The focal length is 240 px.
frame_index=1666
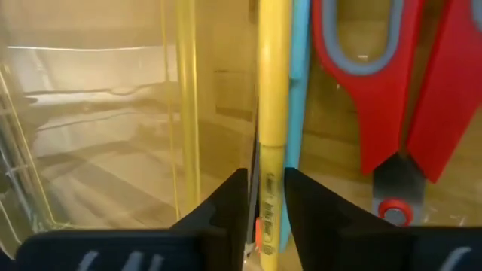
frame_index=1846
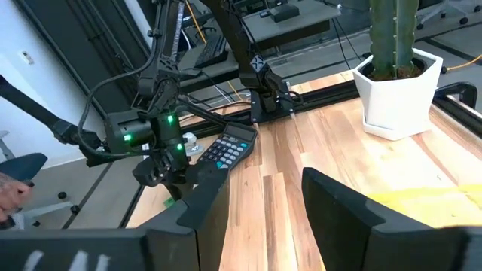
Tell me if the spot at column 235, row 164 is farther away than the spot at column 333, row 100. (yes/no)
No.
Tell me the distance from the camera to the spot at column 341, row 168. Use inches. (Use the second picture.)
18.8 inches.
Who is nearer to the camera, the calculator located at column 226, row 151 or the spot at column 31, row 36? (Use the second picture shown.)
The calculator located at column 226, row 151.
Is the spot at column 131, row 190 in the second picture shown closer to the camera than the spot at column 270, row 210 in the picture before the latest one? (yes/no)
No.
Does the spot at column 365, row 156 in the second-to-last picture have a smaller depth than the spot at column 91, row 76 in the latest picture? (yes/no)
Yes.
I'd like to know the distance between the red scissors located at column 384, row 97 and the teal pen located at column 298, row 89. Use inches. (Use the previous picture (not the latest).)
1.2 inches.
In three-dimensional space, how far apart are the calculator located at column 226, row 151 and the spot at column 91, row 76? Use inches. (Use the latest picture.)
106.3 inches.
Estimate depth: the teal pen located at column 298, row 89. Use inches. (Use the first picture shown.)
3.8 inches.
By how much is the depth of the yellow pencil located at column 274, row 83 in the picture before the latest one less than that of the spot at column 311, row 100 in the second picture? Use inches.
23.8 inches.
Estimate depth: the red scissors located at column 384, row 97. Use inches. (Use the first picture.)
3.2 inches.
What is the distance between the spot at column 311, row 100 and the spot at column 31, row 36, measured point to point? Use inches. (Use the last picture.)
122.1 inches.
